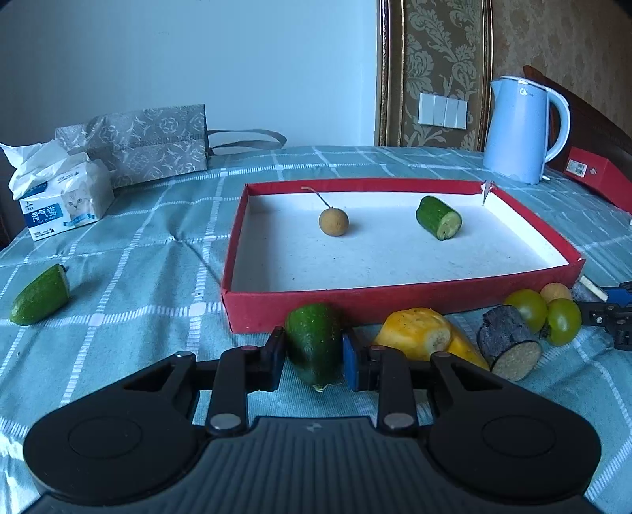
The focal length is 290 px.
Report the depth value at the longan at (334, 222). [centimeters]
About 26.2 centimeters.

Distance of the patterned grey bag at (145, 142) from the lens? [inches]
About 16.0 inches.

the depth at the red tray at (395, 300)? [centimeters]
About 16.9 centimeters.

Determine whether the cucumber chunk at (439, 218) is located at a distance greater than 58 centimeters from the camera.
No.

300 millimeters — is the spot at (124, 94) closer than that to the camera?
No.

